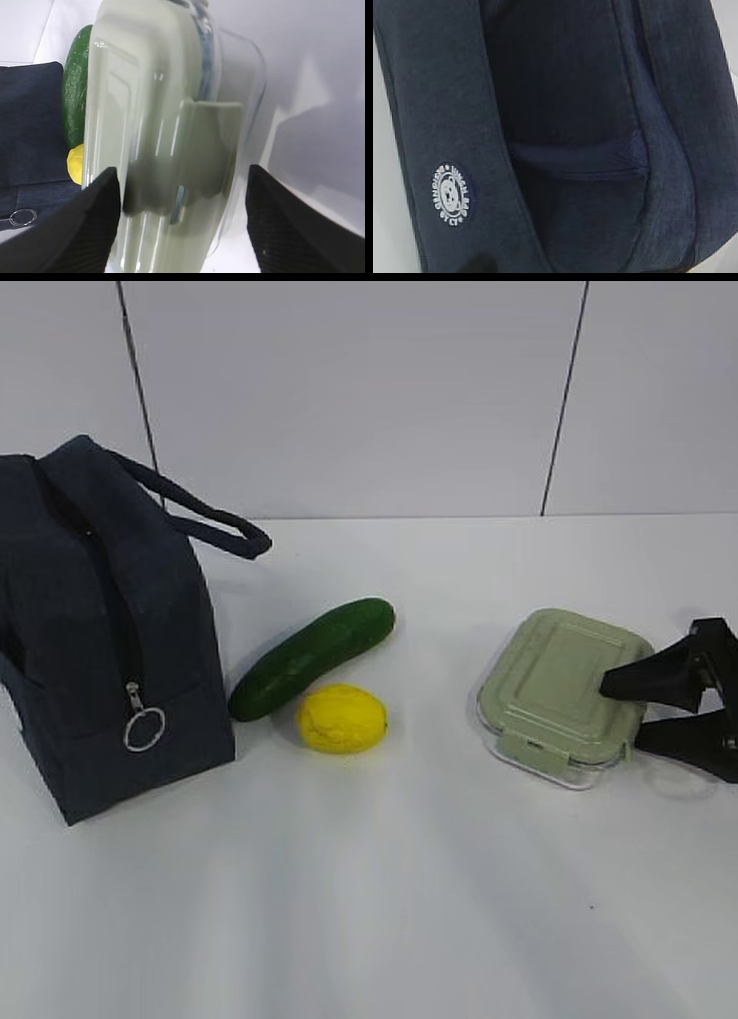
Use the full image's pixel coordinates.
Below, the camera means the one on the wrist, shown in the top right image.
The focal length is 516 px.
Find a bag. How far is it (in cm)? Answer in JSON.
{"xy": [574, 98], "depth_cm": 23.3}
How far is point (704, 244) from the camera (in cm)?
26.4
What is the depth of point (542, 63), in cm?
24.9
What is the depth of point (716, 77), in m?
0.276
